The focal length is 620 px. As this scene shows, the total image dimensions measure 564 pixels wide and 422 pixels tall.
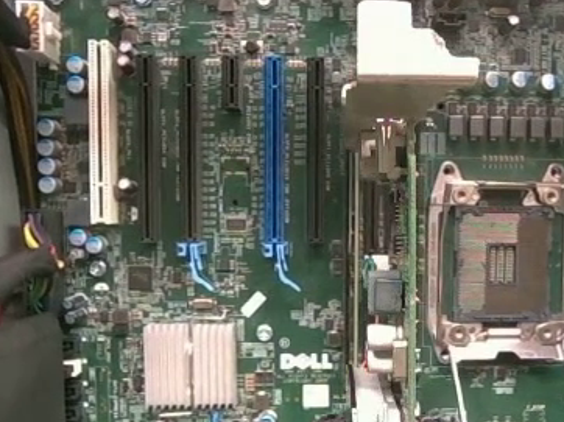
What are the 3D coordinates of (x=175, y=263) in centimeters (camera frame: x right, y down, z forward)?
(-5.2, 2.7, 31.1)

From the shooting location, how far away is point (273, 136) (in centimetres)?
30.2

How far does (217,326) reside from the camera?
11.99 inches

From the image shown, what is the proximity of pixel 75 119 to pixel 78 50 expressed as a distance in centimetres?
3.4

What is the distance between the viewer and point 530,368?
1.002 feet

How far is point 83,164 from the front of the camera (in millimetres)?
313

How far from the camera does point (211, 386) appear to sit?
11.95 inches

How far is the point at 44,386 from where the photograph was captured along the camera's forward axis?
267 mm

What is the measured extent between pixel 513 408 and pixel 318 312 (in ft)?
0.38

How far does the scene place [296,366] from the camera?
1.012 ft

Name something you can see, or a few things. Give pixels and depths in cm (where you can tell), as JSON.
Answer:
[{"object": "motherboard", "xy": [236, 268], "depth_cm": 31.0}, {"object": "gpu", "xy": [377, 330]}]

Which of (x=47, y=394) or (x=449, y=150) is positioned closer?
(x=47, y=394)

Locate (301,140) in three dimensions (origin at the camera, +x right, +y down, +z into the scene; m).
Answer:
(0.010, -0.034, 0.309)

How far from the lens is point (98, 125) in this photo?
30.0 centimetres

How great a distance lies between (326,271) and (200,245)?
0.208 ft

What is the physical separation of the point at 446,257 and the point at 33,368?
0.643 feet
